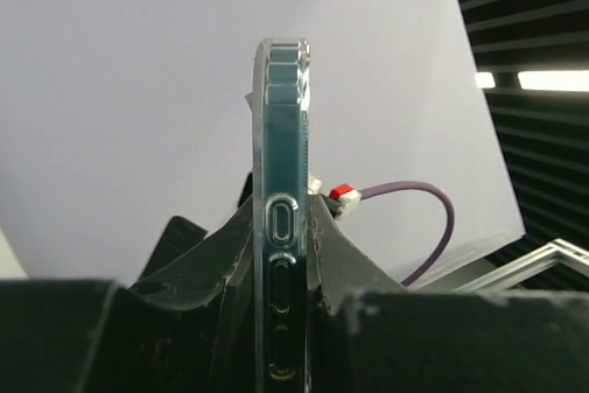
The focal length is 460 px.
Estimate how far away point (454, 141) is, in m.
0.94
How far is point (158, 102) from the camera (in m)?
0.81
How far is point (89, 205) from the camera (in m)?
0.81
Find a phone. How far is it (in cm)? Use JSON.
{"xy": [279, 99], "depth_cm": 8.8}
